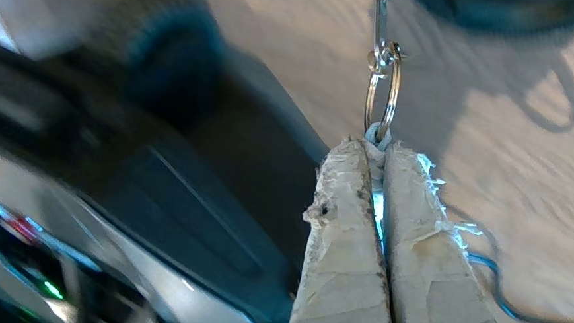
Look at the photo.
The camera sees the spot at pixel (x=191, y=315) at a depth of 33 centimetres.
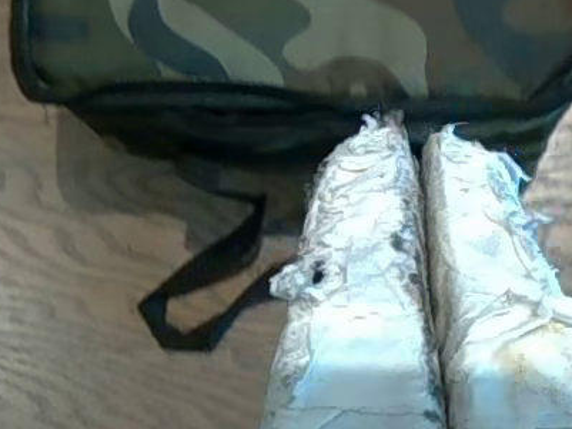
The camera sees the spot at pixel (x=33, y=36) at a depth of 48 centimetres.
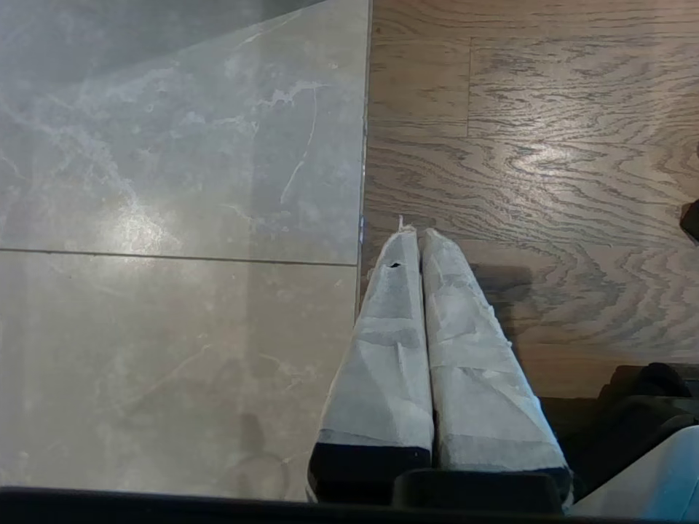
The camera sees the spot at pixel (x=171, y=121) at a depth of 62 centimetres.
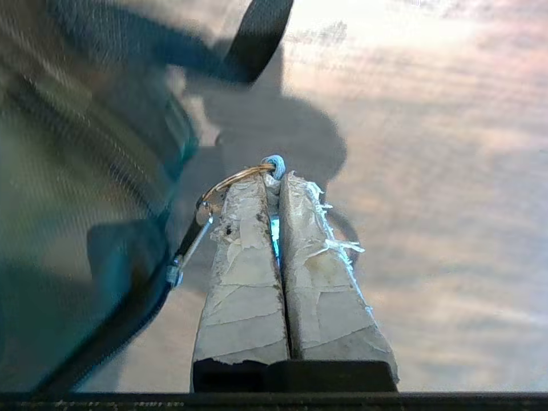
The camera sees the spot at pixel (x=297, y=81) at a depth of 25 centimetres.
